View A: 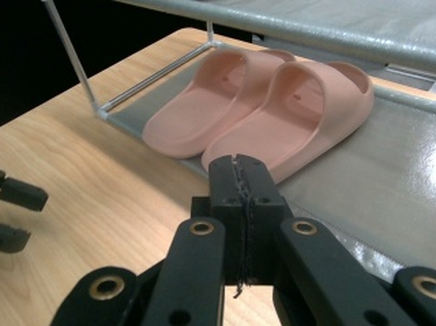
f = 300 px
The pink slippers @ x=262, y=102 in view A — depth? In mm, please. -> ~379 mm
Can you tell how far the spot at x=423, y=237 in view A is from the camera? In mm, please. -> ~266 mm
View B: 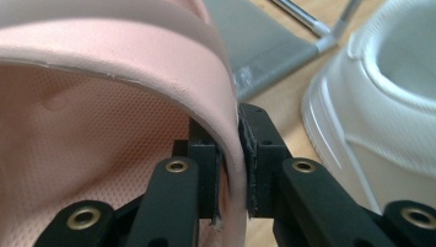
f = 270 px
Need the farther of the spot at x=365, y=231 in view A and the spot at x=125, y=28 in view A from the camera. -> the spot at x=125, y=28 in view A
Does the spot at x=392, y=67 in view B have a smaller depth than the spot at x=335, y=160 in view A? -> yes
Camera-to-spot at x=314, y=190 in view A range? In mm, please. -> ~310 mm
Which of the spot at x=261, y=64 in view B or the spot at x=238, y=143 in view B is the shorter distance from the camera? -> the spot at x=238, y=143 in view B
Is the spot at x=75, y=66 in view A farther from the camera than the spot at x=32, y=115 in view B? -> yes
